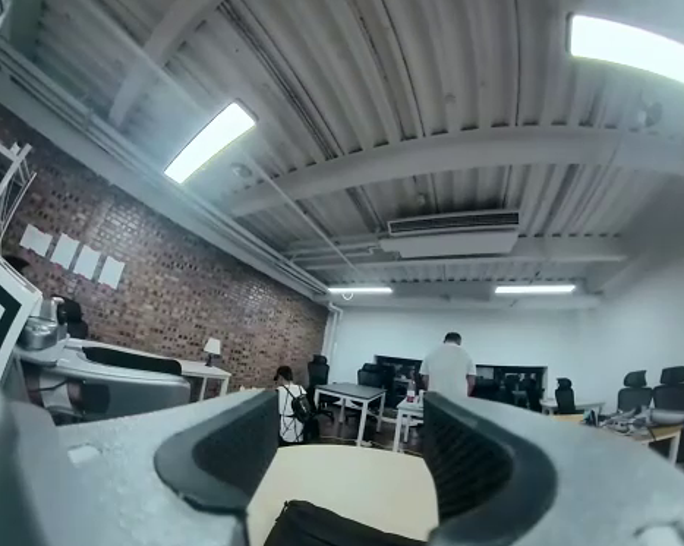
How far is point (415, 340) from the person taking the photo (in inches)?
172.68

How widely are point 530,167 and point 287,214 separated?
2.846 meters

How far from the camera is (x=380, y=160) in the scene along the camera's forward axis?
1752 millimetres

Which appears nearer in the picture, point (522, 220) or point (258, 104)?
point (258, 104)

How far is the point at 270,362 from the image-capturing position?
373.6 cm

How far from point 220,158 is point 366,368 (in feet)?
14.329

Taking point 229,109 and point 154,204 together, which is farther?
point 154,204

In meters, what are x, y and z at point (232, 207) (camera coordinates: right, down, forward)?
(-1.393, -0.842, 2.614)

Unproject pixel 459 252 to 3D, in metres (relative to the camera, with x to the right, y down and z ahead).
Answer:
(1.481, -0.271, 2.589)

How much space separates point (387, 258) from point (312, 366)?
244.8 cm

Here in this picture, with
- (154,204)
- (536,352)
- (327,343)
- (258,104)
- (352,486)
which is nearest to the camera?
(352,486)

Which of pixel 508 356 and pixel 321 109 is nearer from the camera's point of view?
pixel 321 109

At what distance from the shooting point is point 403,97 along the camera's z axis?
1385 mm

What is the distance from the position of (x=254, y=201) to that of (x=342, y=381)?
13.867 ft

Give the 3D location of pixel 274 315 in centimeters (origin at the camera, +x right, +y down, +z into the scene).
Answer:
(-124.0, 77.3, 393.0)

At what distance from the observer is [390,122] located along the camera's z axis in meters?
1.575

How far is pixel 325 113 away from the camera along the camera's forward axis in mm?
1625

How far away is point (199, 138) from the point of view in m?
1.241

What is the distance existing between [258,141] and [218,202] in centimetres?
132.6

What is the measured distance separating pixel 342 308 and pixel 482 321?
3.207m

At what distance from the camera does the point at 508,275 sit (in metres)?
3.497

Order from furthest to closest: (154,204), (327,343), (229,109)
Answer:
(327,343), (154,204), (229,109)

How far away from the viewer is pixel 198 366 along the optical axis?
231.2 centimetres
